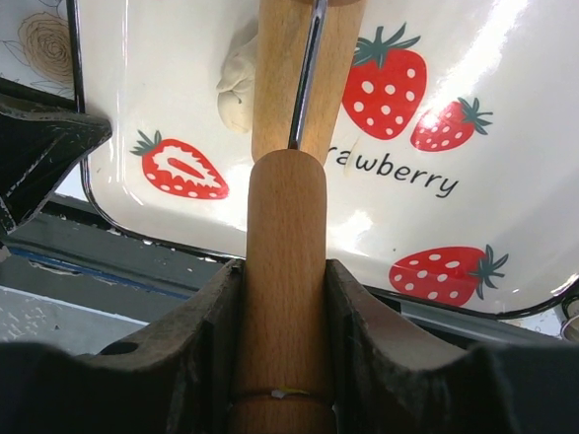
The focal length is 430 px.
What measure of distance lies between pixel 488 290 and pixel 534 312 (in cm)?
3.9

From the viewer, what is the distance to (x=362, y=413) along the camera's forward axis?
3.39 inches

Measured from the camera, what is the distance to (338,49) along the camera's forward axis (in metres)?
0.170

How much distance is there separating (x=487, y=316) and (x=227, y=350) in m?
0.303

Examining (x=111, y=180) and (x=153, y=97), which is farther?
(x=111, y=180)

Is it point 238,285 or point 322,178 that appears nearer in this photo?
point 238,285

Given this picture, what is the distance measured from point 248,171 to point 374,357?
213 millimetres

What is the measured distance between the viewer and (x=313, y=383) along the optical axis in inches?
4.40

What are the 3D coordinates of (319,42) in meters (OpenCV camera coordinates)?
(0.011, -0.065, 0.158)

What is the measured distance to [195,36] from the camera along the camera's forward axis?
0.215 m

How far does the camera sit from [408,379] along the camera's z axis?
0.053m

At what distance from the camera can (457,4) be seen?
0.197 meters

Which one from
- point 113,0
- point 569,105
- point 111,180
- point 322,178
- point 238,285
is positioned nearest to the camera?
point 238,285

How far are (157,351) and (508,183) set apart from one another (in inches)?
10.06

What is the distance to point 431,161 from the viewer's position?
0.850 ft

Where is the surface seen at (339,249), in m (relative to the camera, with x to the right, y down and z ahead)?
(0.037, 0.024, 0.320)

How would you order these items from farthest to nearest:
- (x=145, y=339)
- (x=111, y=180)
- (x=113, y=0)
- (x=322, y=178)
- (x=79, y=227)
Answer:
(x=79, y=227), (x=111, y=180), (x=113, y=0), (x=322, y=178), (x=145, y=339)

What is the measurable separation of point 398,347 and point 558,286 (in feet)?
1.000

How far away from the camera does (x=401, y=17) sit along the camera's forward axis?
0.665 ft

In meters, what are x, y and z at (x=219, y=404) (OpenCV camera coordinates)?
(-0.018, 0.047, 0.107)

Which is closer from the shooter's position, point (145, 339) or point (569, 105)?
point (145, 339)

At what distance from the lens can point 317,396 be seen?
0.110 meters

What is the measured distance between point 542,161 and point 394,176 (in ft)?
0.285
